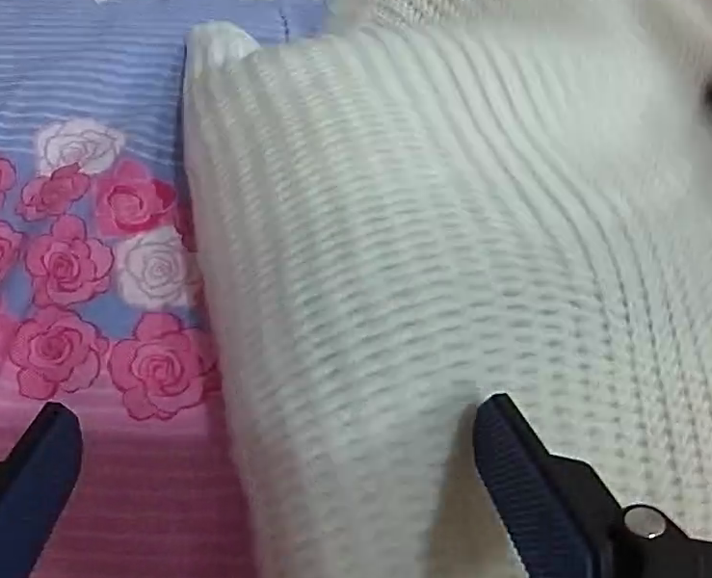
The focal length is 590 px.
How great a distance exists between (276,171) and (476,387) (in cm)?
8.3

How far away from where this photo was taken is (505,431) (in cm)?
10.7

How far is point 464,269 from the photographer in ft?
0.484

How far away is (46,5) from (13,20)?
0.021 metres

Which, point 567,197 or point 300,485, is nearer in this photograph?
point 300,485

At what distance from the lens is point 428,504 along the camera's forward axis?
0.120 m

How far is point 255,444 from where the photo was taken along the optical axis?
13.7cm

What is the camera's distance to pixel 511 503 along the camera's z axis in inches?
3.94

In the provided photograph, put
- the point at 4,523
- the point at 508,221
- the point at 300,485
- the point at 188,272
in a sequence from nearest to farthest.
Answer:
the point at 4,523 → the point at 300,485 → the point at 508,221 → the point at 188,272

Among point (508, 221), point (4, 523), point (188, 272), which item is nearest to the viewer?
point (4, 523)

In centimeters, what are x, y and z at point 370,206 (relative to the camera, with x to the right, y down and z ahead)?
(0.4, -2.2, 15.6)

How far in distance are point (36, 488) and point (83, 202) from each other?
5.79 inches

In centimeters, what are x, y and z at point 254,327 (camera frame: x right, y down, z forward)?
(-2.6, 1.0, 15.0)

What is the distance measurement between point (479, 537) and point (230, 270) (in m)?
0.097

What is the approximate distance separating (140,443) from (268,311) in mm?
60

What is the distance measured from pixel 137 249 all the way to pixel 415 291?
4.40 inches

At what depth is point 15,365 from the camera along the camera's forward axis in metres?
0.164

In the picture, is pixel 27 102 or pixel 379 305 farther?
pixel 27 102

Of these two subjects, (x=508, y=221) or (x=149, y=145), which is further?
(x=149, y=145)

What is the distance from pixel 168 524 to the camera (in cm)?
15.2

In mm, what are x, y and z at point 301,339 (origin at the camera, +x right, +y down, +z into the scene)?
(-13, 12, 140)

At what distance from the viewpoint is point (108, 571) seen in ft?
0.456

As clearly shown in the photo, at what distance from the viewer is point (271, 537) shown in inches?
4.90
